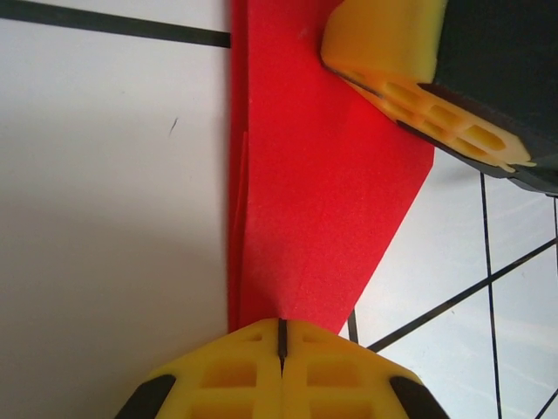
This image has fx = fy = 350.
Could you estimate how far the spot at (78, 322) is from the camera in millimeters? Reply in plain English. Roughly 69 millimeters from the viewpoint.
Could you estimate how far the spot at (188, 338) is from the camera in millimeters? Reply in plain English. Roughly 82 millimeters from the viewpoint.
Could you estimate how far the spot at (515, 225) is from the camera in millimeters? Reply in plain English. Roughly 191 millimeters from the viewpoint.
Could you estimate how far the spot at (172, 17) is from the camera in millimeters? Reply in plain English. Roughly 80 millimeters from the viewpoint.
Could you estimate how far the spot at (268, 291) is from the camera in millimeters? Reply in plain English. Roughly 94 millimeters from the viewpoint.
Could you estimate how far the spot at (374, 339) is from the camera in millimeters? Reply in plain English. Roughly 121 millimeters from the viewpoint.
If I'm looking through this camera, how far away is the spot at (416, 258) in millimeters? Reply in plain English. 136 millimeters.
